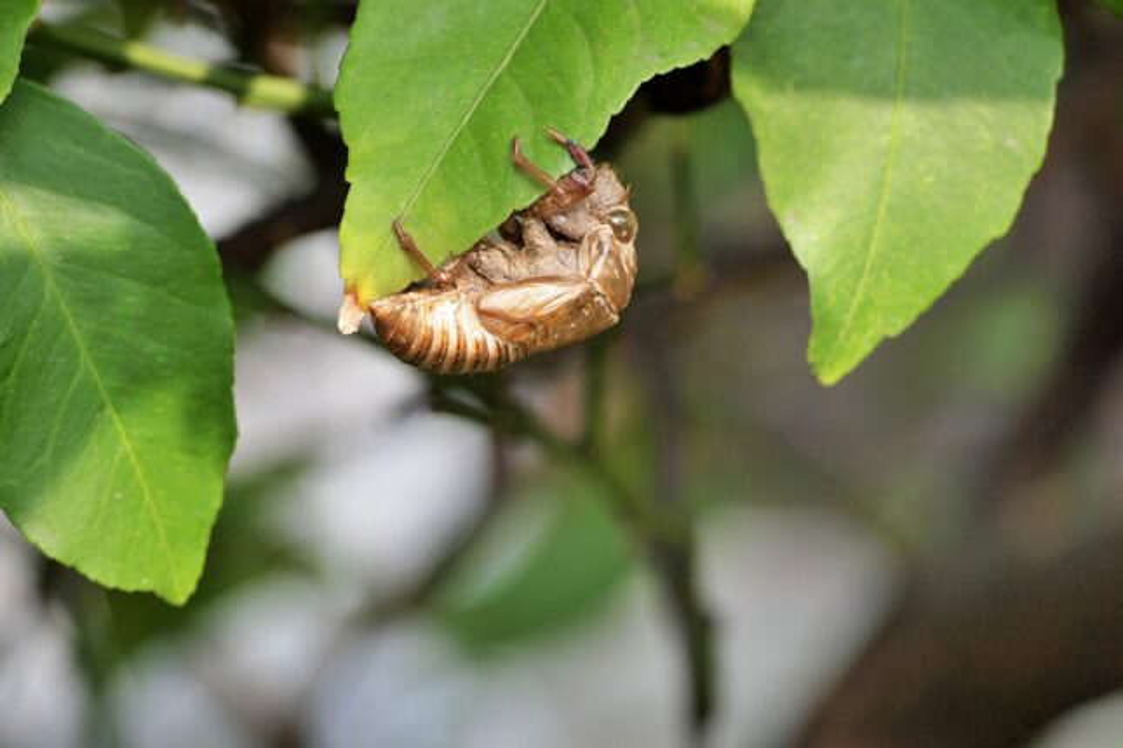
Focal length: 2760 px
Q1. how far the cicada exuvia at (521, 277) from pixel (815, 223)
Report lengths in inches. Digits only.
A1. 1.6

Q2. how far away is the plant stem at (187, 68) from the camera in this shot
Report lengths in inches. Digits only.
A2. 11.1

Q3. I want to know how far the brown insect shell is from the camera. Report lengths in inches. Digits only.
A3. 11.0

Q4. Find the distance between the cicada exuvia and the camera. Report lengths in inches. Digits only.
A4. 10.9

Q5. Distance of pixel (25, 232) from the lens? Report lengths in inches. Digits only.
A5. 9.7

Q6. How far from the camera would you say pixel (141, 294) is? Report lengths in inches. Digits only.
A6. 9.8

